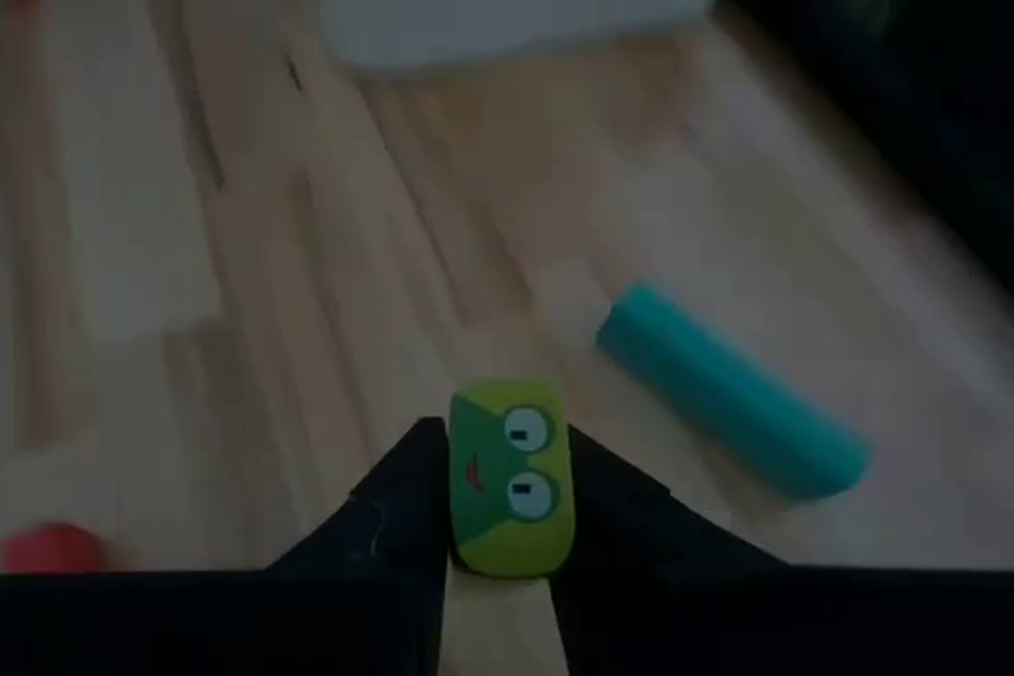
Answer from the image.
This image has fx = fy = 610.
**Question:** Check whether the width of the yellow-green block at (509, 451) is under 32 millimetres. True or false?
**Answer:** true

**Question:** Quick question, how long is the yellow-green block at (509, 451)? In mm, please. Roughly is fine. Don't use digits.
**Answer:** twenty-six millimetres

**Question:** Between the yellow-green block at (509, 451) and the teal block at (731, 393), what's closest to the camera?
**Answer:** the yellow-green block

